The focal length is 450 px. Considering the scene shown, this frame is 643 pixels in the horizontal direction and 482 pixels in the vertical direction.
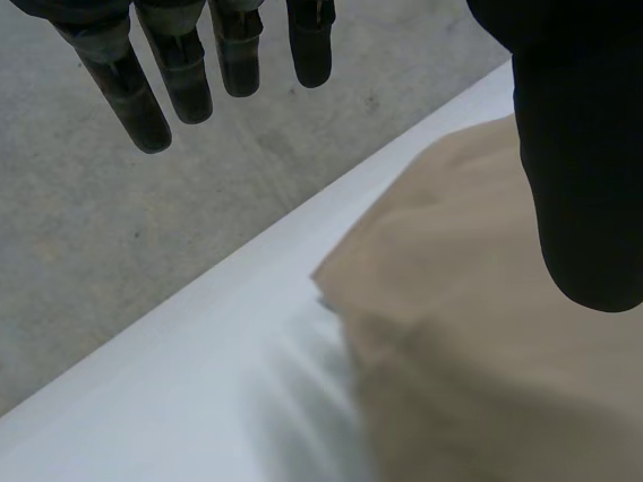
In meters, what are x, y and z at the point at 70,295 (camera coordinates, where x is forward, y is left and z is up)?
(0.592, 0.335, -0.074)

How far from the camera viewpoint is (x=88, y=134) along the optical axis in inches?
22.82

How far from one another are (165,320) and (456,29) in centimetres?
66.9

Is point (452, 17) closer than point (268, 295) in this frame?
No

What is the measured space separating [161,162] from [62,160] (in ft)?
0.393

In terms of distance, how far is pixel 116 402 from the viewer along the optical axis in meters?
0.408

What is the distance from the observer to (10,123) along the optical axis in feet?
1.794

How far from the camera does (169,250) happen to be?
0.633 m

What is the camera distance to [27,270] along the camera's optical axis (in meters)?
0.570

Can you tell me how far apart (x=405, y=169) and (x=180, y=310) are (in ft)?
1.062

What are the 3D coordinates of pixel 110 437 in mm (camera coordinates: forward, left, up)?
(355, 171, -159)

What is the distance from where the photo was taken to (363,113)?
0.722 meters

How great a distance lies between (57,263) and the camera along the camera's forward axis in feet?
1.908

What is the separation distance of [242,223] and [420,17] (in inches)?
17.81

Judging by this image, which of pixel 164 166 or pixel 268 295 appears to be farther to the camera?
pixel 164 166

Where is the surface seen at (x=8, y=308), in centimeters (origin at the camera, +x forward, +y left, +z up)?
(56.6, 40.1, -8.7)

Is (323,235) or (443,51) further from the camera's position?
(443,51)

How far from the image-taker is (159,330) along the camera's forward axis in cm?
52.8

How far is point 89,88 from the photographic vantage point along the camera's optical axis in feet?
1.884

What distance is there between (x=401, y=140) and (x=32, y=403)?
2.058ft

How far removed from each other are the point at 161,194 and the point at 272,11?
1.014 ft
